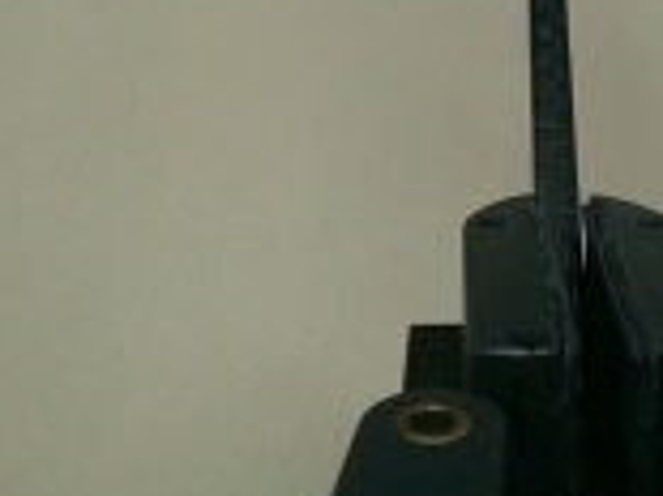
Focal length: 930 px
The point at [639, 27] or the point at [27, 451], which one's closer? point at [27, 451]
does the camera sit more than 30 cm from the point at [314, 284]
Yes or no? no
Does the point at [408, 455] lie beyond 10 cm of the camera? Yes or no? no
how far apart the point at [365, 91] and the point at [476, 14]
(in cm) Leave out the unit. 3.3
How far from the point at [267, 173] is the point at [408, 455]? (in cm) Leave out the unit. 12.7
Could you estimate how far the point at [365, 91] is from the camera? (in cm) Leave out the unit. 19.8
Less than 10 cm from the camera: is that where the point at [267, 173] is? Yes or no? no
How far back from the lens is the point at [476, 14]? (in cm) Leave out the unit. 20.5
